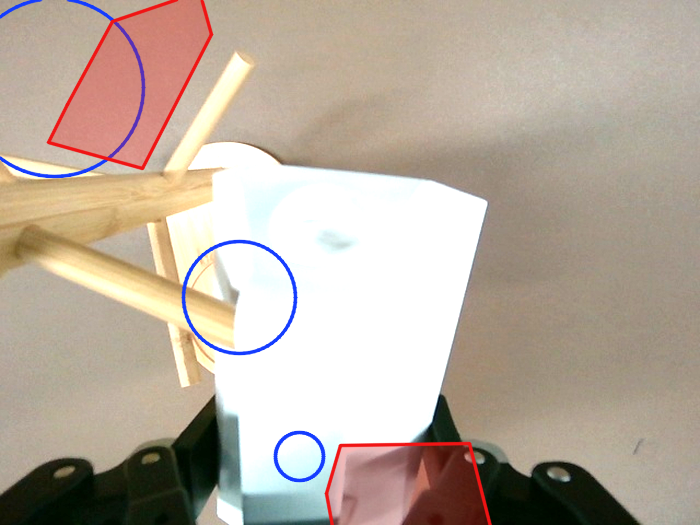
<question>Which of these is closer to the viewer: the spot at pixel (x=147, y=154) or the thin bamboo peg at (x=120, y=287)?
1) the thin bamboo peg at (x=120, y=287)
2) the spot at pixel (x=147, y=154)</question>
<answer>1</answer>
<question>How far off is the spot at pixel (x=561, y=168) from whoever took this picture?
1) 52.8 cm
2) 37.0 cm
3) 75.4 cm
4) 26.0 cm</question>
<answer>2</answer>
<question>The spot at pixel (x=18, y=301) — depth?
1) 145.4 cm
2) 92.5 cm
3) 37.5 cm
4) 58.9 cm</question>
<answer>3</answer>
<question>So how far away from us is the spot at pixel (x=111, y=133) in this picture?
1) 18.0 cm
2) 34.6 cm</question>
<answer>2</answer>
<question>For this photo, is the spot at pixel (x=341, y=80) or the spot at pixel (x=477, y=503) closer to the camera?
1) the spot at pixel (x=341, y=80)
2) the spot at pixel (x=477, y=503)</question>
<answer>2</answer>
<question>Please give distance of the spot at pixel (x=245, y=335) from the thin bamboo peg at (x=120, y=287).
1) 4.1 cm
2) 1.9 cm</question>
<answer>1</answer>
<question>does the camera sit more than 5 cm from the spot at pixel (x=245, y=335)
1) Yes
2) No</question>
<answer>1</answer>
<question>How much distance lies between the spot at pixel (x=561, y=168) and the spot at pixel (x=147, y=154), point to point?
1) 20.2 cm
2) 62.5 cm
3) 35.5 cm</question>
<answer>3</answer>
